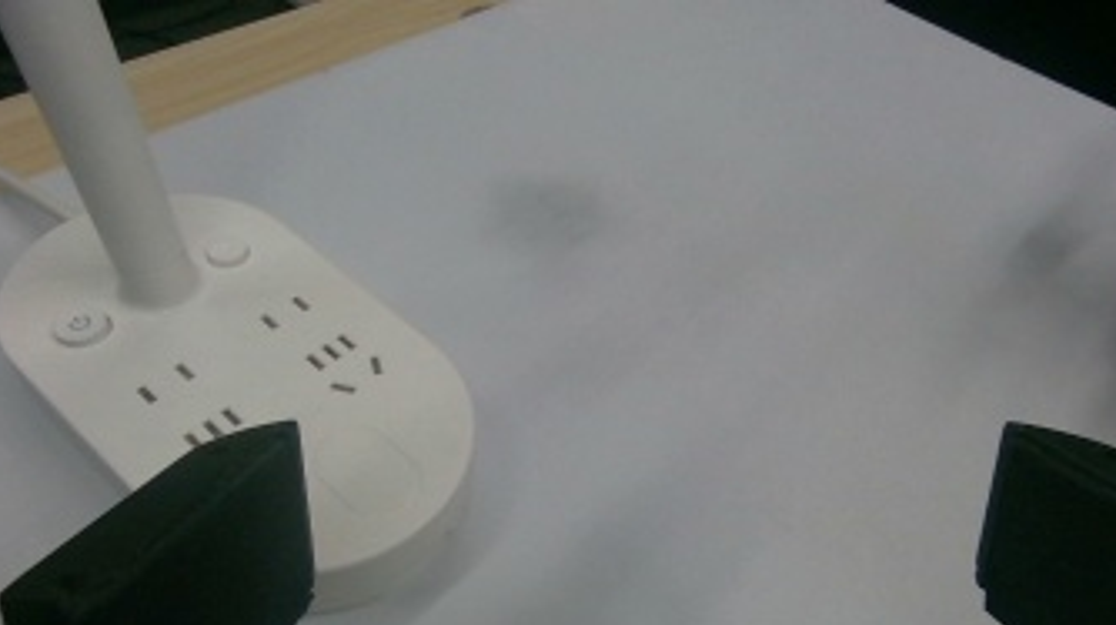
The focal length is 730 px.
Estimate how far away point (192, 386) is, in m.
0.225
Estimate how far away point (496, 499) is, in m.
0.255
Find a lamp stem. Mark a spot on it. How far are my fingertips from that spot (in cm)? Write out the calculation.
Where the fingertips would meet: at (640, 449), depth: about 11.4 cm
Lamp stem: at (105, 142), depth: about 19.2 cm
Ahead = object depth - fingertip depth = 19.2 - 11.4 = 7.8 cm
Right of the fingertips: about -13.6 cm
Down from the fingertips: about -7.7 cm
Distance = sqrt(ahead^2 + right^2 + down^2) = sqrt(7.8^2 + (-13.6)^2 + (-7.7)^2) = 17.5 cm
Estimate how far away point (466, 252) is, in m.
0.323
